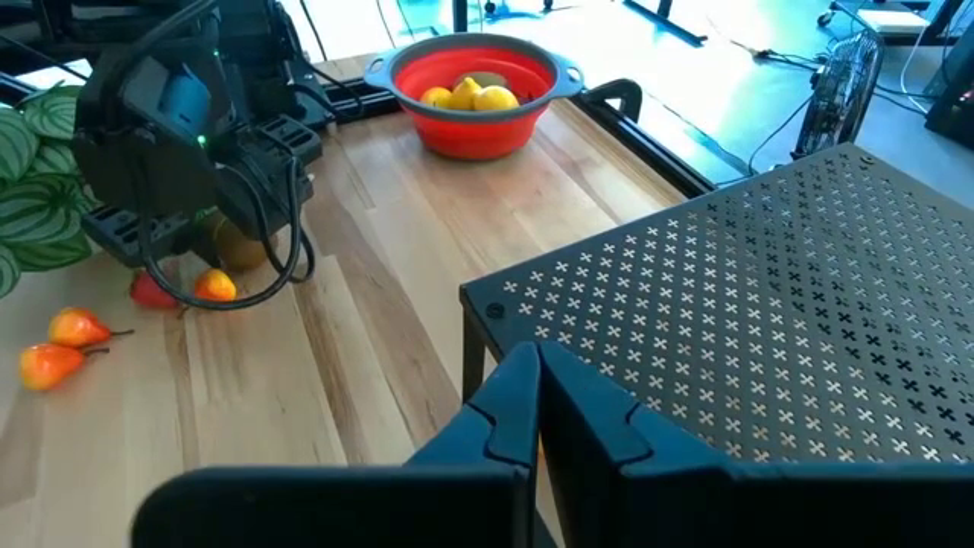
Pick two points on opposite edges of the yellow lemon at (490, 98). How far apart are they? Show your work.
True span: about 4.3 cm
Opposite edges: (475, 98), (515, 98)
Span in pixels = 515 - 475 = 40 px
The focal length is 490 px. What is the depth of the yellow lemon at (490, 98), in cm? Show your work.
Distance = focal length * true span / span in pixels = 490 * 4.3 / 40 = 52.7 cm
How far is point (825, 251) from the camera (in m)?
0.28
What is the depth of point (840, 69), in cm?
164.0
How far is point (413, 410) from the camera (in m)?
0.36
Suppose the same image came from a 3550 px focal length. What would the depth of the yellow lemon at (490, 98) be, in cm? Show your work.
Distance = focal length * true span / span in pixels = 3550 * 4.3 / 40 = 381.6 cm
